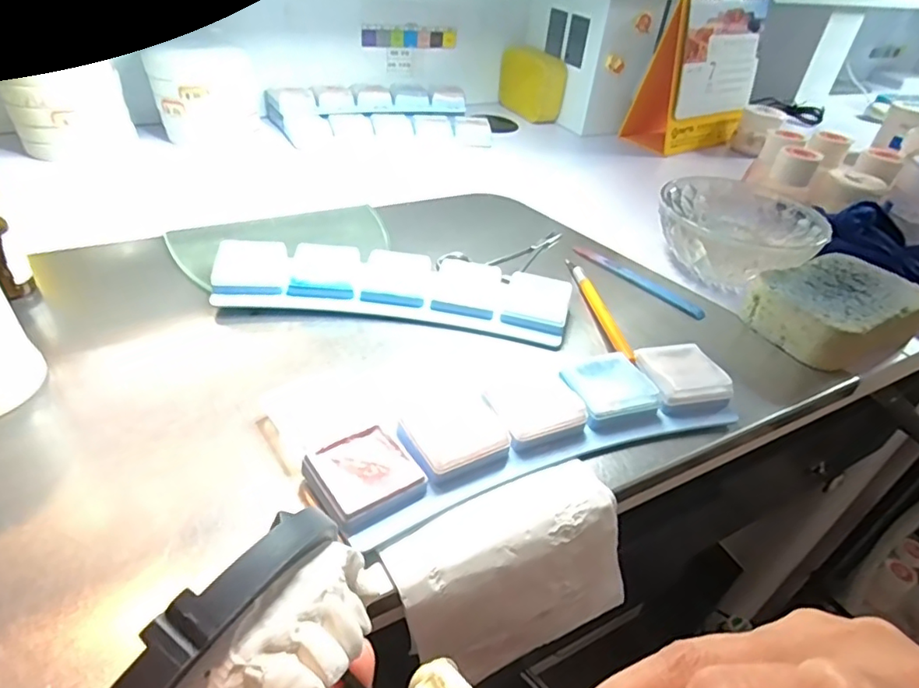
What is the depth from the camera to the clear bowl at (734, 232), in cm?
44.4
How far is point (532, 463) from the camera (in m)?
0.272
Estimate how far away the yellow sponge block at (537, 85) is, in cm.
72.0
